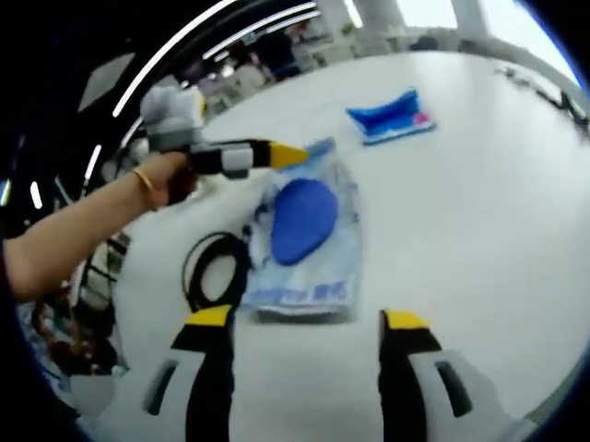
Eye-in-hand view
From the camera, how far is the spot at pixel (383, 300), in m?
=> 0.137 metres.
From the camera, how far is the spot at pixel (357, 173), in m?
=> 0.226 metres.
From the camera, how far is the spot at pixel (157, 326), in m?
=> 0.213 metres.
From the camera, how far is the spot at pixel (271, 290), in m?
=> 0.167 metres.
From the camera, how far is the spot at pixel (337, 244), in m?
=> 0.170 metres.
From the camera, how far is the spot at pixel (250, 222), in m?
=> 0.241 metres.
